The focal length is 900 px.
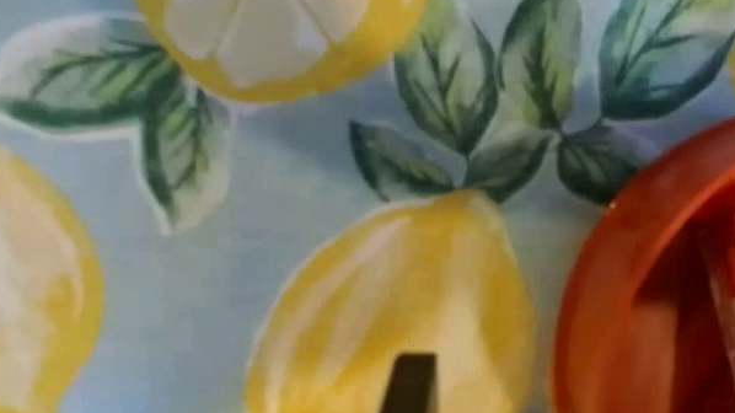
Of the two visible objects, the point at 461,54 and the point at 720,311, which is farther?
the point at 461,54

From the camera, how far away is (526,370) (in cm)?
23.0

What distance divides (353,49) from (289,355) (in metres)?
0.08

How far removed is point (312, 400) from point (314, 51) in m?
0.09

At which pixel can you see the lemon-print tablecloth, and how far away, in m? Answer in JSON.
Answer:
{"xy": [180, 327], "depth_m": 0.235}

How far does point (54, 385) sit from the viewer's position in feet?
0.78

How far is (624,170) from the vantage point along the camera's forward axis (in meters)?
0.23

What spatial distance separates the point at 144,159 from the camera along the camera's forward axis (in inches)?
9.20

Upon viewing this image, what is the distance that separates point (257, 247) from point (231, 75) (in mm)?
42

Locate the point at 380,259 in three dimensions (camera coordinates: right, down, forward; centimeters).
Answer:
(0.4, 1.4, 23.1)

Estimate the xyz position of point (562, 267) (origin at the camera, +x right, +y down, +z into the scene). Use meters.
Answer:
(0.050, 0.016, 0.229)

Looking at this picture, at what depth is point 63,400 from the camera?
0.24 m

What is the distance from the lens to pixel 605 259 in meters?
0.20

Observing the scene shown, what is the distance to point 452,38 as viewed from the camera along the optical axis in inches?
9.02

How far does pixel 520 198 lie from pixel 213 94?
0.261ft

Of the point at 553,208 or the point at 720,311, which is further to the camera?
the point at 553,208

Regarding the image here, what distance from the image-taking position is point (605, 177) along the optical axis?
0.746 feet

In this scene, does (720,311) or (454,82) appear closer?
(720,311)
